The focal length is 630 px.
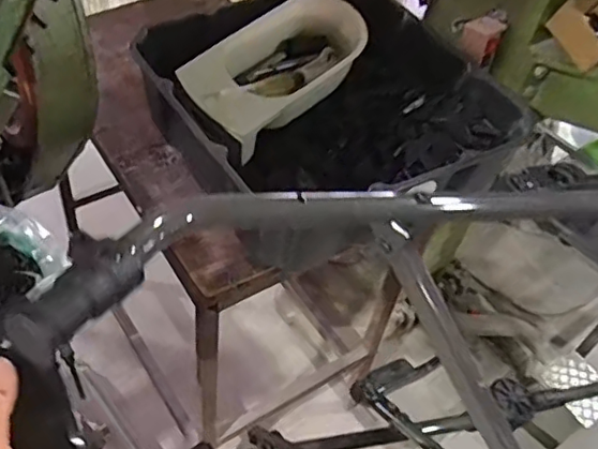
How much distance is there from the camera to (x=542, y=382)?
5.068ft

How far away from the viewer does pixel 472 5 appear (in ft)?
3.468

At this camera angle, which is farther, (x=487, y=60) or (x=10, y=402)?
(x=487, y=60)

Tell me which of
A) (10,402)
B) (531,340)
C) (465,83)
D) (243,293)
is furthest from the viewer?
(531,340)

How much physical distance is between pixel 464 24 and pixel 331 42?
206 millimetres

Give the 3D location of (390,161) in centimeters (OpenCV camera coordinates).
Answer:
(12.3, -8.5, 87.4)

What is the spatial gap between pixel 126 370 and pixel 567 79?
1.081 m

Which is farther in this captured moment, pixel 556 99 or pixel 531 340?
pixel 531 340

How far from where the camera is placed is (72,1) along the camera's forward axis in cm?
65.8

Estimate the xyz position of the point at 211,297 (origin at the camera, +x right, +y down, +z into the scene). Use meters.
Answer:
(-0.114, 0.095, 0.807)

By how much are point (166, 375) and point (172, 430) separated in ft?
0.677

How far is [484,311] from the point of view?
1.577m

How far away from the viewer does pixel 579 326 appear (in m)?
1.716

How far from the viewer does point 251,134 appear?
0.879m

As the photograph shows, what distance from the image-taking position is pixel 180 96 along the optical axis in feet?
2.875

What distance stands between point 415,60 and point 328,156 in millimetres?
288

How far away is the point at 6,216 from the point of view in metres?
0.634

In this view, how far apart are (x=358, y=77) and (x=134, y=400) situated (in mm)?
880

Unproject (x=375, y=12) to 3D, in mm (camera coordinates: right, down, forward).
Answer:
(121, -341, 1051)

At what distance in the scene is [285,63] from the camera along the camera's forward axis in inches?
39.31

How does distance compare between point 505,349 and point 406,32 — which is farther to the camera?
point 505,349

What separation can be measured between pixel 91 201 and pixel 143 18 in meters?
0.472

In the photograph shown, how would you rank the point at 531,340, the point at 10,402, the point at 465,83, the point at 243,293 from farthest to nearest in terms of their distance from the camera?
1. the point at 531,340
2. the point at 465,83
3. the point at 243,293
4. the point at 10,402
